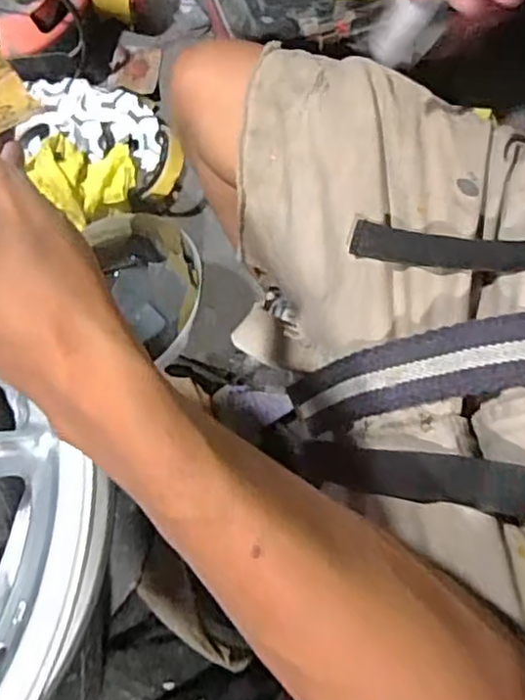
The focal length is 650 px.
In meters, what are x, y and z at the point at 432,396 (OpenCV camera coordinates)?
(0.093, 0.020, 0.383)

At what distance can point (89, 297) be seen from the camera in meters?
0.226

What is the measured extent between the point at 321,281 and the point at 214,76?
19.3 cm

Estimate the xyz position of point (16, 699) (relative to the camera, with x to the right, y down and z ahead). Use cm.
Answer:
(-12.7, 16.8, 36.8)

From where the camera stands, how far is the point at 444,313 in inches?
15.49

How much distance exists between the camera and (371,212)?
0.440m

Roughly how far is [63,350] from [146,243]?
0.469 metres

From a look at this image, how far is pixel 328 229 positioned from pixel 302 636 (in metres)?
0.267

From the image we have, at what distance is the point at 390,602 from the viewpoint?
272 mm

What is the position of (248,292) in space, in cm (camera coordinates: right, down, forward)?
(-1.7, -7.1, 72.9)

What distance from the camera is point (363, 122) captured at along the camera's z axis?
17.83 inches

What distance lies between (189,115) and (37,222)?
1.047 feet

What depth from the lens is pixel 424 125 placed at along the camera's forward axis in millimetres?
459

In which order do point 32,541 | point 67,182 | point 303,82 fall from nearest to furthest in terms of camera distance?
point 32,541 → point 303,82 → point 67,182

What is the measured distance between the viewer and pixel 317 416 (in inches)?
18.26

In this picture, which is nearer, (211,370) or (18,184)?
(18,184)

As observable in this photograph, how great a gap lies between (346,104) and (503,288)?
17.8 cm

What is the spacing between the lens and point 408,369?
0.393 meters

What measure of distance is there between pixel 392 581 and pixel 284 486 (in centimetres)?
5.2

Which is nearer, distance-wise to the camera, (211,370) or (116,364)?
(116,364)

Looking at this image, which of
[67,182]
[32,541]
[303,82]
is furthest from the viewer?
[67,182]

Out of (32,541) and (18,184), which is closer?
(18,184)

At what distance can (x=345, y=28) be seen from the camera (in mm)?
563
